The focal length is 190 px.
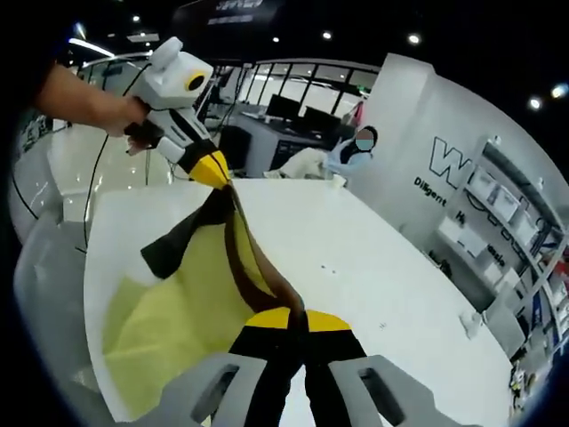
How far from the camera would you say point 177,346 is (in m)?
0.208

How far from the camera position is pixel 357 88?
280.9 centimetres

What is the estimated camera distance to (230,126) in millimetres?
2334

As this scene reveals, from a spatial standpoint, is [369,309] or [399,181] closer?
[369,309]

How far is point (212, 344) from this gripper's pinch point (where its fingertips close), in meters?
0.224

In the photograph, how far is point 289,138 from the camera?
2.093 meters

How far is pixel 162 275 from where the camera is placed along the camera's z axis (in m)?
0.297

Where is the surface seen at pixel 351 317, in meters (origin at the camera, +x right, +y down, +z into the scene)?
(0.131, 0.219, 0.382)

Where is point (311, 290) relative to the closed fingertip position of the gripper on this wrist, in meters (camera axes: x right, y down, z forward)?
(0.028, 0.101, 0.285)

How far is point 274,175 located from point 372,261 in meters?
1.695

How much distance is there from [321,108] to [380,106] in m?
1.838

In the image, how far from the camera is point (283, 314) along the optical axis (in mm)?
95

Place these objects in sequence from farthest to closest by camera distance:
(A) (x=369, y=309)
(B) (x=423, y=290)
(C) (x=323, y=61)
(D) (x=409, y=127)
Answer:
(C) (x=323, y=61) → (D) (x=409, y=127) → (B) (x=423, y=290) → (A) (x=369, y=309)

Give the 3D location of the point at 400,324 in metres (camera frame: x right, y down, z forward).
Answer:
(0.287, 0.276, 0.398)

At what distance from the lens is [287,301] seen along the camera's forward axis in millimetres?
119

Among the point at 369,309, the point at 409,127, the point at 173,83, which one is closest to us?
the point at 173,83

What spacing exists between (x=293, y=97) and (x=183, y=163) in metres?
4.921

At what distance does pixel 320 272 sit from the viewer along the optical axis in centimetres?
47.0

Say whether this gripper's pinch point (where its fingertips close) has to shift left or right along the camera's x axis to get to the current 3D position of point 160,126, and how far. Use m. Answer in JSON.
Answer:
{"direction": "left", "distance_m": 0.147}

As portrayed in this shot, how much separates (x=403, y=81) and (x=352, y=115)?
95.1 cm

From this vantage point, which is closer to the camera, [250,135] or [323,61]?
[250,135]

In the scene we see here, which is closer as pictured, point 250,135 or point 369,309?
point 369,309

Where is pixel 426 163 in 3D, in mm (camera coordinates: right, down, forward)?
(1720, -774, 1937)

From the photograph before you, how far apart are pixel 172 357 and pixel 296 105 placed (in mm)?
3163

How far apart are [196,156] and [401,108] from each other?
8.734 ft

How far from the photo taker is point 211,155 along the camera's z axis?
0.187m

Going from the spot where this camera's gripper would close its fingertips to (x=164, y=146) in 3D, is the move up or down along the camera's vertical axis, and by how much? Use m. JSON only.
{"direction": "up", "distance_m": 0.132}
